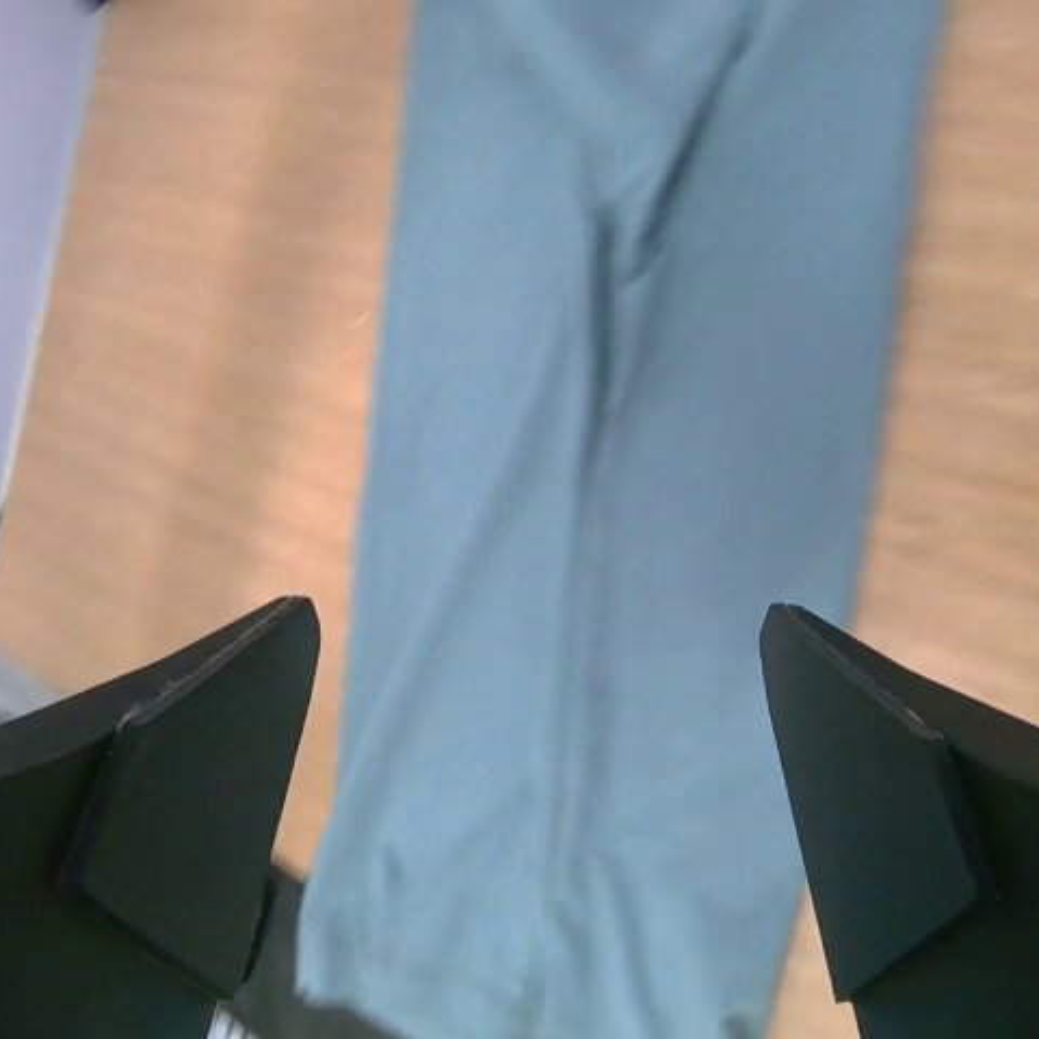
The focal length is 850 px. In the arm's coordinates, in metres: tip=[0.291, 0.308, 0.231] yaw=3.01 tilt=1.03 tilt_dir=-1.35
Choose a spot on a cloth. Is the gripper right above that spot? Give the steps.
Cloth: at (654, 195)
Going straight down, the gripper lands at: (807, 593)
Error right in the image ≈ -0.061 m
Error up in the image ≈ 0.169 m
Image right, in the arm's axes = (cos(yaw), sin(yaw)) = (cos(3.01), sin(3.01)) = (-0.991, 0.131)
Image up, in the arm's axes = (-sin(yaw), cos(yaw)) = (-0.131, -0.991)
Move = error right * image right + error up * image up = -0.061 * (-0.991, 0.131) + 0.169 * (-0.131, -0.991) = (0.038, -0.175) m
New position = tip + move = (0.291, 0.308) + (0.038, -0.175) = (0.329, 0.133) m
Length of the move = sqrt(0.038^2 + (-0.175)^2) = 0.179 m
Lined up (within 0.02 m)? 0.179 >= 0.02, so no
